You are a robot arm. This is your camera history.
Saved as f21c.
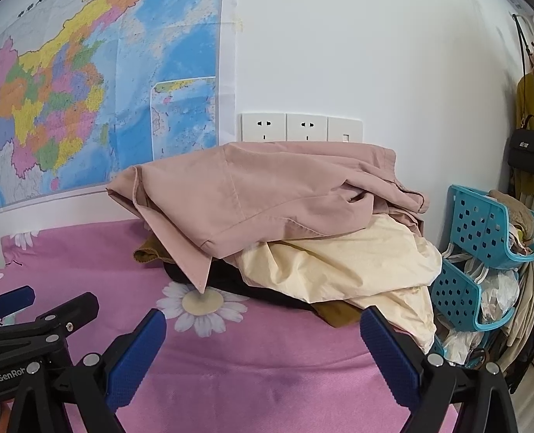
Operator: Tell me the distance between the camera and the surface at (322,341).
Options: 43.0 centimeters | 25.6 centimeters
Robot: 25.6 centimeters
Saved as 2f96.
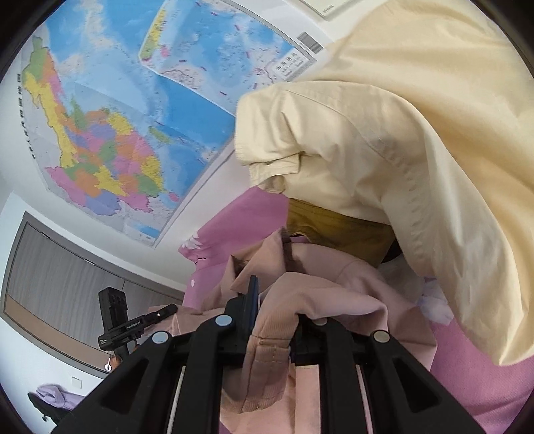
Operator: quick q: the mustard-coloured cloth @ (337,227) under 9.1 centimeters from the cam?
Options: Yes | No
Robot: No
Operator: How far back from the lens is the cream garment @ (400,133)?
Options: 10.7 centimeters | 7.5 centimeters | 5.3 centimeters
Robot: 7.5 centimeters
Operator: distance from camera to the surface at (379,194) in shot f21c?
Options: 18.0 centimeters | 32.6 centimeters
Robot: 32.6 centimeters
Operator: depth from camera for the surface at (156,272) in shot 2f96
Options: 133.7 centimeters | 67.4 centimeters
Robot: 133.7 centimeters
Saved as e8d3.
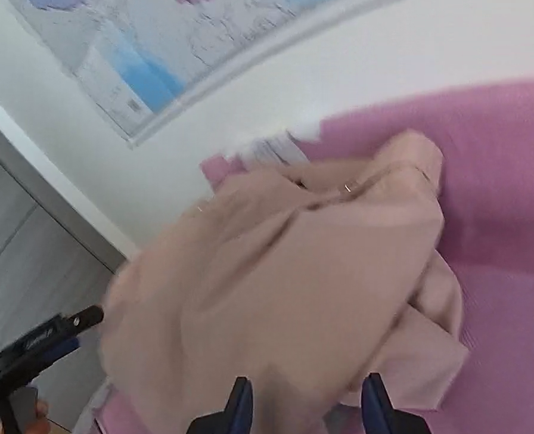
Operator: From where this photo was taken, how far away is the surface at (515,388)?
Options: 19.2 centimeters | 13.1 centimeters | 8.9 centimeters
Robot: 13.1 centimeters
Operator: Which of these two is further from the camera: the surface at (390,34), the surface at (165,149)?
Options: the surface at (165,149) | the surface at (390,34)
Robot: the surface at (165,149)
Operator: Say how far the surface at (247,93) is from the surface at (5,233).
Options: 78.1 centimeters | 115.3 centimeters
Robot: 115.3 centimeters
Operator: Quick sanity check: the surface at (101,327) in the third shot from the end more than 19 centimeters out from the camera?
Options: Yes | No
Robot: Yes
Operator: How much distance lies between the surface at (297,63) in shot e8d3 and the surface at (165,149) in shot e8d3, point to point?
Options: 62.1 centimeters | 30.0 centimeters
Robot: 30.0 centimeters
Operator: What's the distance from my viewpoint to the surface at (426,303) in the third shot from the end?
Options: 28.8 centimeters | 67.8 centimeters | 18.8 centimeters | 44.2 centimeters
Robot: 28.8 centimeters
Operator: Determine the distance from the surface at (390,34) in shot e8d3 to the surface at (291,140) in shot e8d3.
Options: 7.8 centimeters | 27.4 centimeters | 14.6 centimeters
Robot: 14.6 centimeters
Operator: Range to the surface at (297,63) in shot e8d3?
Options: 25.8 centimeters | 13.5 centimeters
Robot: 25.8 centimeters
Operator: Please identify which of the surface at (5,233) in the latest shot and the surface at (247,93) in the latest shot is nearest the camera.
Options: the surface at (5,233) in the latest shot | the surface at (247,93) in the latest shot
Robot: the surface at (247,93) in the latest shot
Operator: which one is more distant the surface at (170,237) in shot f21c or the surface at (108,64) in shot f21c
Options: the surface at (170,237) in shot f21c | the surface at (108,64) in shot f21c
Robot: the surface at (108,64) in shot f21c
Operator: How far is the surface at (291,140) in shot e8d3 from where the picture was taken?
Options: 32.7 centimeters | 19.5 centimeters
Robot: 32.7 centimeters
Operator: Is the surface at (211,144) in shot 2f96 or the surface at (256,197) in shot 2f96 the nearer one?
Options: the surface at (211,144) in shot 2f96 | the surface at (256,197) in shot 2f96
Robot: the surface at (211,144) in shot 2f96
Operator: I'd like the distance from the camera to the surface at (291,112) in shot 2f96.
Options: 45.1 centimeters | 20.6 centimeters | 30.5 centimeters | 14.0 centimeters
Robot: 14.0 centimeters
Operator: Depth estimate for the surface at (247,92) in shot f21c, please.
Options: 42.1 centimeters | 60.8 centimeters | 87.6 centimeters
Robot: 42.1 centimeters
